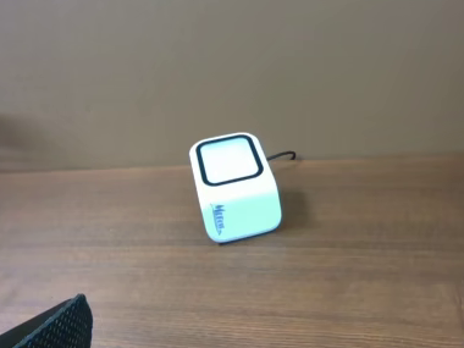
What's the depth to the white scanner, in m? Just the number.
0.460

how much do we shift the wrist sideways to center the fingers on the white scanner
Measure in m. Just the number. Use signs: + is left.
+0.060

